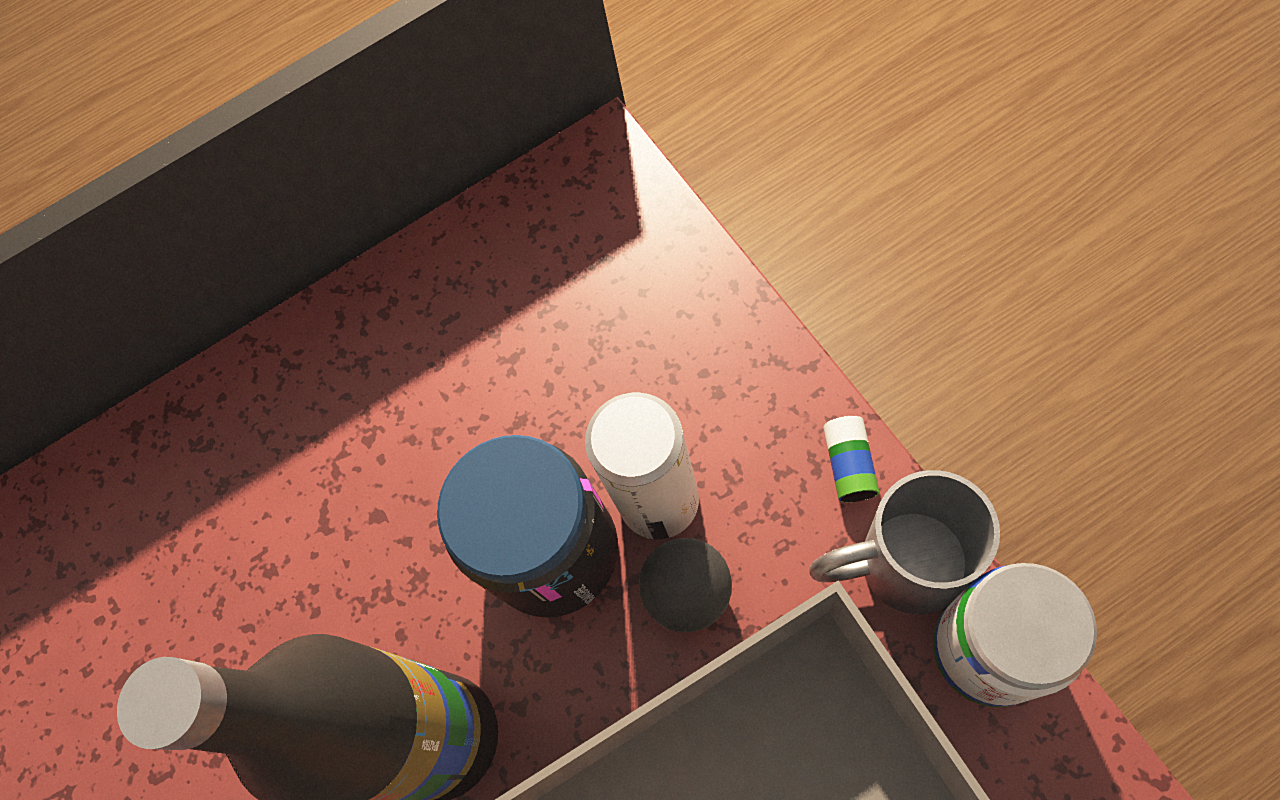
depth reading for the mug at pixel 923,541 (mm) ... 612
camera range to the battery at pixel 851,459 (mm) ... 614
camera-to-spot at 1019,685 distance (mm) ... 483
